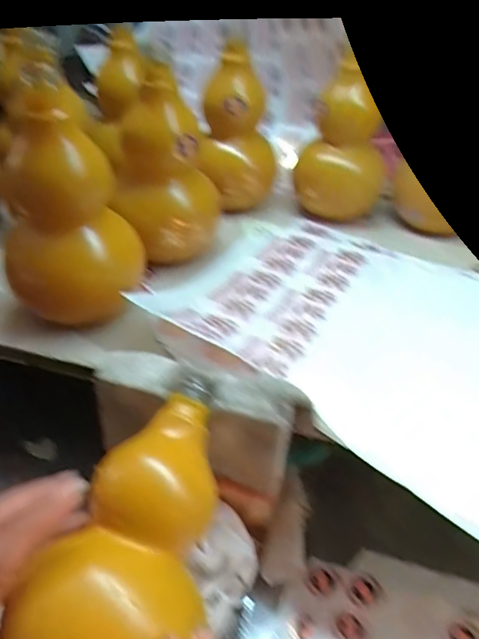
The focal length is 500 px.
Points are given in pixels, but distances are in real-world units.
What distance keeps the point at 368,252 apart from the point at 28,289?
1.041 ft

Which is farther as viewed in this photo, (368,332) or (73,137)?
(368,332)

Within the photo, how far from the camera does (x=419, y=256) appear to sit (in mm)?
495

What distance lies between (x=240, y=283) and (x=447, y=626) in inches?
12.00

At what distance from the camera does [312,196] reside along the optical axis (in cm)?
54.5

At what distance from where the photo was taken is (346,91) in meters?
0.49

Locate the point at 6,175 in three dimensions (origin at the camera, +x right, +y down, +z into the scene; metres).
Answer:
(-0.178, -0.110, 0.379)

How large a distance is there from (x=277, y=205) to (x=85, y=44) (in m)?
0.35

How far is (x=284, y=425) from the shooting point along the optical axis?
301mm

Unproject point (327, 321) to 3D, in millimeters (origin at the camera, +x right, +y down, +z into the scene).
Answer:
(73, 2, 412)

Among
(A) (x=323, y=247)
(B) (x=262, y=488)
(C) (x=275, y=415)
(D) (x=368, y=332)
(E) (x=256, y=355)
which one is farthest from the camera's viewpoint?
(A) (x=323, y=247)

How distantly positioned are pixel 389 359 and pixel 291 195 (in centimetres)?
25.9

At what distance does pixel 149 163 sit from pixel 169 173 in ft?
0.06

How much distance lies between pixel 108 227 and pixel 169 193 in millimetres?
98

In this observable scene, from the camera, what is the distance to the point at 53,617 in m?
0.23

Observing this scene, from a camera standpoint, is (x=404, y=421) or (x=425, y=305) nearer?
(x=404, y=421)

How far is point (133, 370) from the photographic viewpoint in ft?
1.08

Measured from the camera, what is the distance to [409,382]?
0.40 m

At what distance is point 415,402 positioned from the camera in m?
0.39

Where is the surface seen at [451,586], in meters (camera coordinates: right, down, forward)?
(0.162, 0.204, 0.379)

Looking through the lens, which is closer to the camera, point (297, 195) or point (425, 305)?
point (425, 305)

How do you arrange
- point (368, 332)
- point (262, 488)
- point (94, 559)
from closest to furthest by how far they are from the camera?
point (94, 559), point (262, 488), point (368, 332)

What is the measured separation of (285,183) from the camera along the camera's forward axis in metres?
0.57
